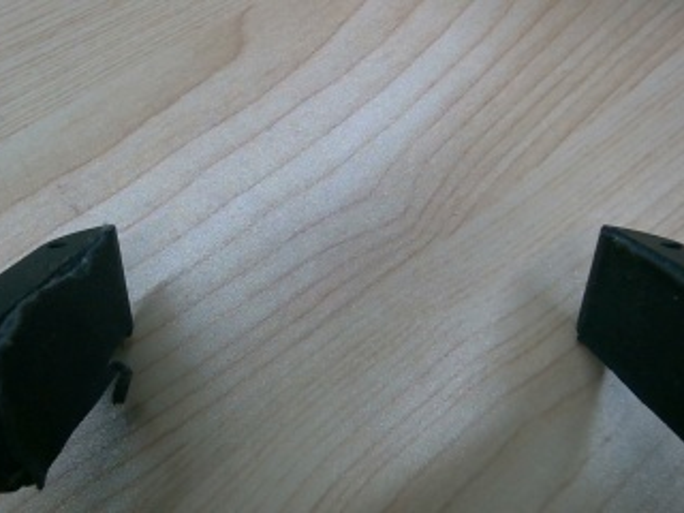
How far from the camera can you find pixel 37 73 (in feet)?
0.38

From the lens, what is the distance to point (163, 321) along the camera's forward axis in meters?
0.09

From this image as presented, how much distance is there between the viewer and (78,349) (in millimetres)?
68

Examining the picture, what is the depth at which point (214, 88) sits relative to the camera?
0.12m

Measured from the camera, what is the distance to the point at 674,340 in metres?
0.07

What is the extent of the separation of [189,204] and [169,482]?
0.06m

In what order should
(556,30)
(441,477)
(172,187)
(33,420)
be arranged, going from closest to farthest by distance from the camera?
(33,420) < (441,477) < (172,187) < (556,30)

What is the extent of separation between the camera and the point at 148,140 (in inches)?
4.33

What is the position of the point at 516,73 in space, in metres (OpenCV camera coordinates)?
(0.045, -0.048, 0.123)

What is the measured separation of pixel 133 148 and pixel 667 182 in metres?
0.13

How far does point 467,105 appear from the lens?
0.12 metres

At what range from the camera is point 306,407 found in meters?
0.09

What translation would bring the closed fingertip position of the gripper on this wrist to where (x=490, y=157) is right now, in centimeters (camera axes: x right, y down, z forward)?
(3.1, -2.6, 0.1)

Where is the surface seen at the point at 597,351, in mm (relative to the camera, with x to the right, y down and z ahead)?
(49, 18, 92)

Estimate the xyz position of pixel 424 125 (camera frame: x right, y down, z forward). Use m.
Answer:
(0.020, -0.032, 0.115)

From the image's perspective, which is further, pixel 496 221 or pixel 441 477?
pixel 496 221

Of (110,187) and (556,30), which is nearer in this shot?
(110,187)

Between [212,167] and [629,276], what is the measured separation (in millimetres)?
86

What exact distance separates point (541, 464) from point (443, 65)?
0.317 ft

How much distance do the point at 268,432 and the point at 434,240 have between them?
0.05m

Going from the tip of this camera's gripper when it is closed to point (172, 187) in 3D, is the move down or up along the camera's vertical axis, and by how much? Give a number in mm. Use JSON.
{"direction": "up", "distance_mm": 18}

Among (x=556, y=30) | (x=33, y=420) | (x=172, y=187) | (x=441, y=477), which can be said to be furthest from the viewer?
(x=556, y=30)

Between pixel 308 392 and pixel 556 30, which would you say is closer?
pixel 308 392

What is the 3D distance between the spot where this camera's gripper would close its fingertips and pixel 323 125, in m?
0.04

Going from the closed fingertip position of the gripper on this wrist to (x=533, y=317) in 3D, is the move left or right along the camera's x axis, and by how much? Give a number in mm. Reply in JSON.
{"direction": "right", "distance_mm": 35}

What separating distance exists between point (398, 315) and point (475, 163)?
0.04 metres

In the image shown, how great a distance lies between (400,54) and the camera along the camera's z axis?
0.406ft
